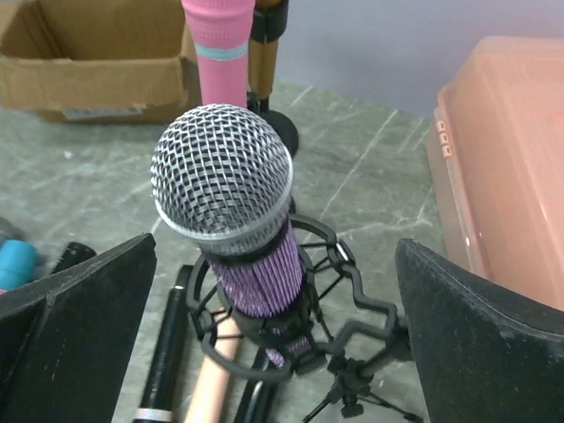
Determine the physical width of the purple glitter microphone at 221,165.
4.3 centimetres

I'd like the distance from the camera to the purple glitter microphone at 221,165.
13.2 centimetres

